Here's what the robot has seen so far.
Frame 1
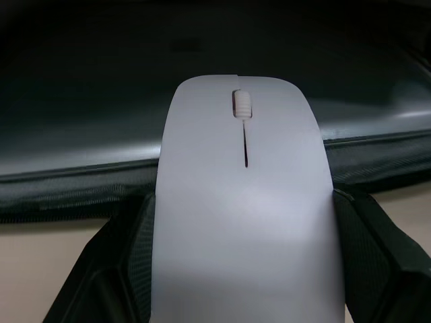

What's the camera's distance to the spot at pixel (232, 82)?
108mm.

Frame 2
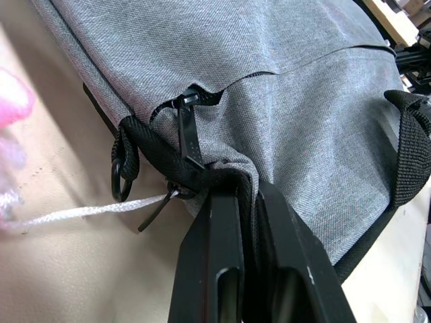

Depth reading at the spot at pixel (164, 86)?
96mm.

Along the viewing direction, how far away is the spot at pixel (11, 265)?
88mm.

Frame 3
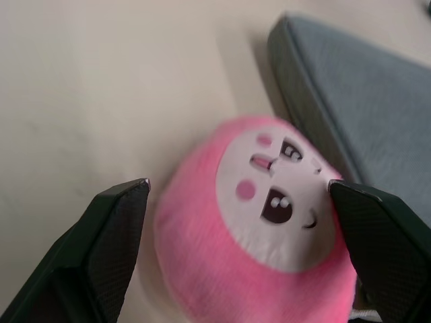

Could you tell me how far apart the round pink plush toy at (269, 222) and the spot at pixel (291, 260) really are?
14mm.

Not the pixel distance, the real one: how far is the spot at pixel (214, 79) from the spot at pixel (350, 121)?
96mm.

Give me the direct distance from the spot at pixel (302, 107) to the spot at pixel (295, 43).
53mm.

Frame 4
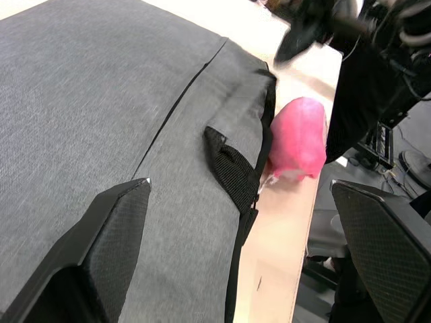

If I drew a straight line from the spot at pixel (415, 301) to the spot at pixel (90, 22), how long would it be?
337mm.

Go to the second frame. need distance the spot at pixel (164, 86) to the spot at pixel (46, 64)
74mm.

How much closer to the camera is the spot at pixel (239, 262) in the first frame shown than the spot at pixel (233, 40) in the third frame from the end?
37mm.

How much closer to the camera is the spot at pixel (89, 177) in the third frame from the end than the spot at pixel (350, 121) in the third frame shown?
52mm.

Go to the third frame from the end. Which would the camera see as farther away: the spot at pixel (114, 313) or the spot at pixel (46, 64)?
The spot at pixel (46, 64).

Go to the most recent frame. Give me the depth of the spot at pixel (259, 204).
243mm.

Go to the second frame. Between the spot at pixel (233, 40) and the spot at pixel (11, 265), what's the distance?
115mm.

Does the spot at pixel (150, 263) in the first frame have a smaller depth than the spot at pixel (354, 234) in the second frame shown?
Yes.

